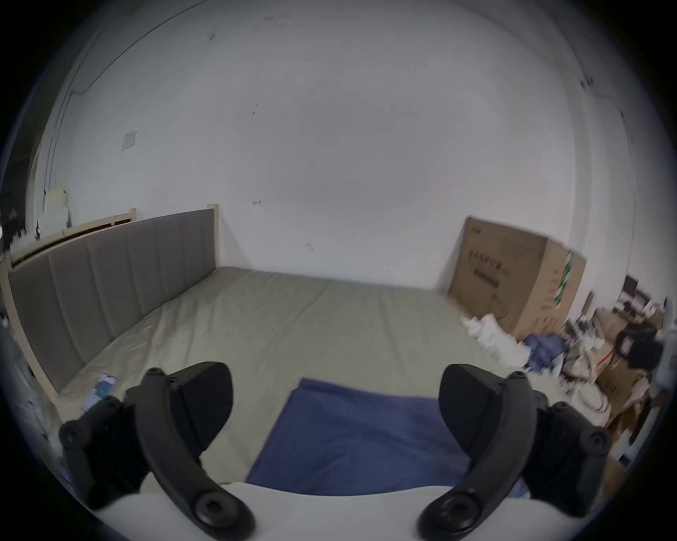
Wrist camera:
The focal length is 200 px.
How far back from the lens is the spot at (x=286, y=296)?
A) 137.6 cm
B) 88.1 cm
B
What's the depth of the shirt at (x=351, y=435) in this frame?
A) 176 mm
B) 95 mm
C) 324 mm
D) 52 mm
C
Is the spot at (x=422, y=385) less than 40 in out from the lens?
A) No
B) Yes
B
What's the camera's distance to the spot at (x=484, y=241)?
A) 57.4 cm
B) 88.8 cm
B
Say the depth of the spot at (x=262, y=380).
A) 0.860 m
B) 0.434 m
B
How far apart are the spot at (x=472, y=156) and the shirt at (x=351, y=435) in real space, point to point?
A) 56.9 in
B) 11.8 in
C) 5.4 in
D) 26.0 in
A
